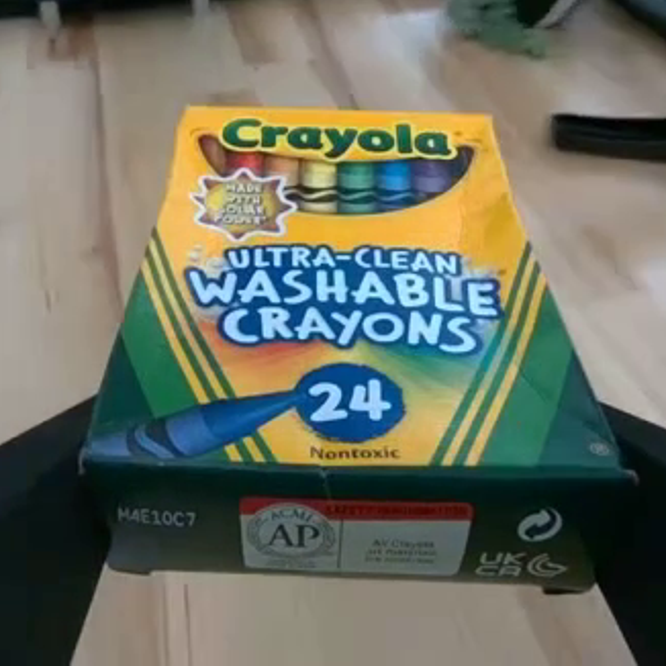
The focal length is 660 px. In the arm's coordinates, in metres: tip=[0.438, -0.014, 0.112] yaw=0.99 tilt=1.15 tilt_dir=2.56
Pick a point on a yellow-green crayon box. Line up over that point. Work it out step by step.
Yellow-green crayon box: at (350, 430)
Spot straight below the gripper: (347, 418)
Offset right in the picture ~ -0.003 m
Offset up in the picture ~ -0.019 m
Picture right, in the arm's axes = (cos(yaw), sin(yaw)) = (cos(0.99), sin(0.99)) = (0.549, 0.836)
Picture up, in the arm's axes = (-sin(yaw), cos(yaw)) = (-0.836, 0.549)
Move = offset right * picture right + offset up * picture up = -0.003 * (0.549, 0.836) + (-0.019) * (-0.836, 0.549) = (0.014, -0.013) m
Target = tip + move = (0.438, -0.014) + (0.014, -0.013) = (0.452, -0.027) m
Distance to move = sqrt(0.014**2 + (-0.013)**2) = 0.019 m
Already lined up (within 0.02 m)? 0.019 < 0.02, so yes
